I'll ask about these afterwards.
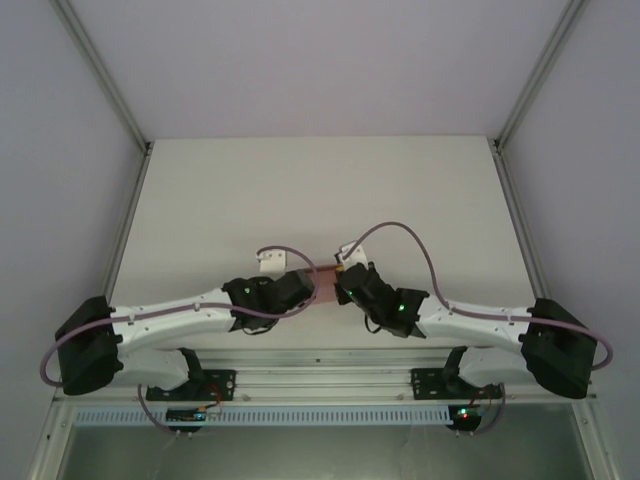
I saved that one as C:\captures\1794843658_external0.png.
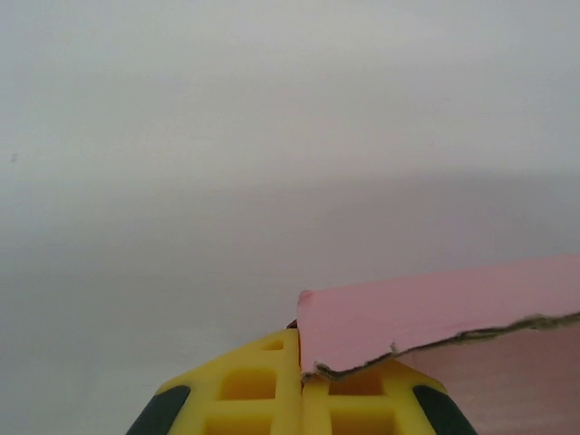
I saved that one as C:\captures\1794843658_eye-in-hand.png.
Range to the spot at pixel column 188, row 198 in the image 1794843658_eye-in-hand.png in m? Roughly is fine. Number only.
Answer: 0.22
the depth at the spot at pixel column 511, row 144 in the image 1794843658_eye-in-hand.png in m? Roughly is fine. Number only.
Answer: 0.24
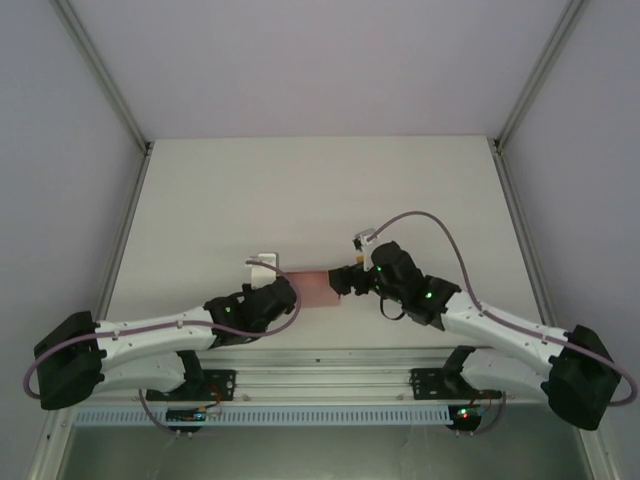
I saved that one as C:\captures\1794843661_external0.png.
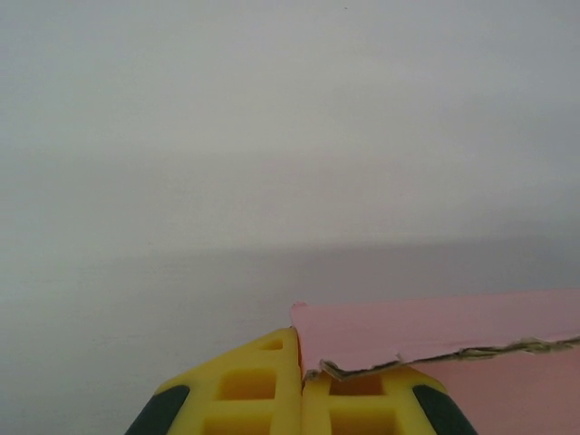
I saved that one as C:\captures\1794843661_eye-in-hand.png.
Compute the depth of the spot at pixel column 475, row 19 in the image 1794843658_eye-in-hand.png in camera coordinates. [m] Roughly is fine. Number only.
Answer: 0.27
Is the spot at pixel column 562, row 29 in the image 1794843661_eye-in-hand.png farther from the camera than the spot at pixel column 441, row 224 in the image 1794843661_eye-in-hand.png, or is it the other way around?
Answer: spot at pixel column 562, row 29 in the image 1794843661_eye-in-hand.png
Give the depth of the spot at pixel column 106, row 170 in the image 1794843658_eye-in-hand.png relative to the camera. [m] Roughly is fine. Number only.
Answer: 0.22
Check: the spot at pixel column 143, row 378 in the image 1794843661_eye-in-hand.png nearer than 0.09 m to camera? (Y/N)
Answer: N
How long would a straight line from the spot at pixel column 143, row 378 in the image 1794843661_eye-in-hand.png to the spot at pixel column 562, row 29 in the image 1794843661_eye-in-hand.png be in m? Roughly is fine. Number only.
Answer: 0.54
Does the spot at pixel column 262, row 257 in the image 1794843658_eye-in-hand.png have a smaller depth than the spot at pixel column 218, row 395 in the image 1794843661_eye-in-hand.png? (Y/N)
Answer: N
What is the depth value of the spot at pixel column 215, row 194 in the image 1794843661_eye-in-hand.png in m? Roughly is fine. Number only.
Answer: 0.23
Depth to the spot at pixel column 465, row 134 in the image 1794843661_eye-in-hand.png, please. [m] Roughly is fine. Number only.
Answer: 0.29
